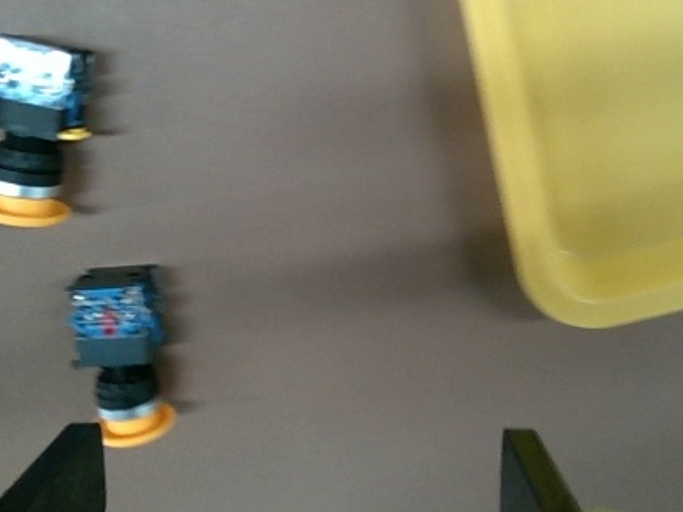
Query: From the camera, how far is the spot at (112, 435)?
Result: 0.325 m or so.
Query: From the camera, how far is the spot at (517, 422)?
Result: 0.355 m or so.
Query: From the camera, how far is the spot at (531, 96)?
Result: 0.296 m or so.
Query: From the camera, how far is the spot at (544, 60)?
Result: 0.290 m or so.
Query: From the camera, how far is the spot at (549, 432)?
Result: 0.356 m or so.
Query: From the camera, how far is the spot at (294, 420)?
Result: 0.355 m or so.
